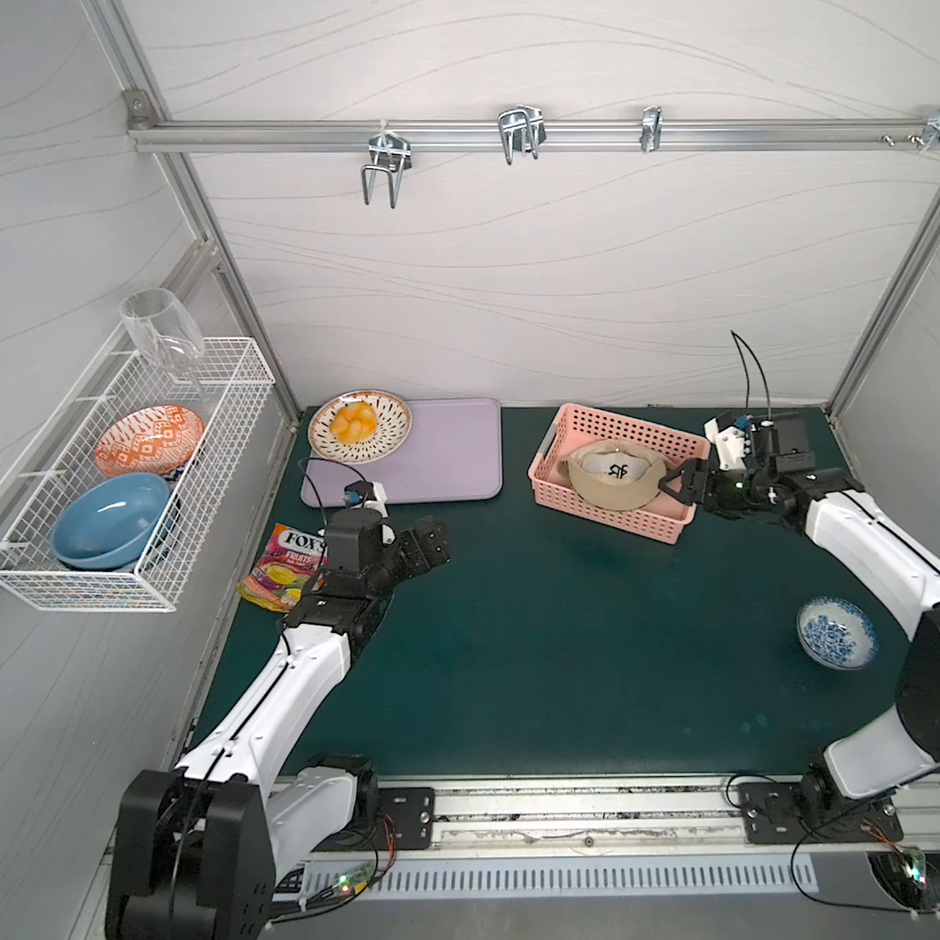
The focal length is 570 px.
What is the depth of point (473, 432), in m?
1.179
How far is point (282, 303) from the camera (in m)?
1.048
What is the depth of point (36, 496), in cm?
59.7
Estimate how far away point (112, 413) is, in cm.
70.5
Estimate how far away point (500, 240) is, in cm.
96.4
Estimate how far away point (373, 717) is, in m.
0.861
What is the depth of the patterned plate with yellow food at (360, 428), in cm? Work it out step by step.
Endpoints: (308, 428), (411, 428)
Real size: about 20.6 cm
Size in the image = 411 - 308 = 103 px
Distance from the camera = focal length * real size / size in the image = 570 * 20.6 / 103 = 114.0 cm
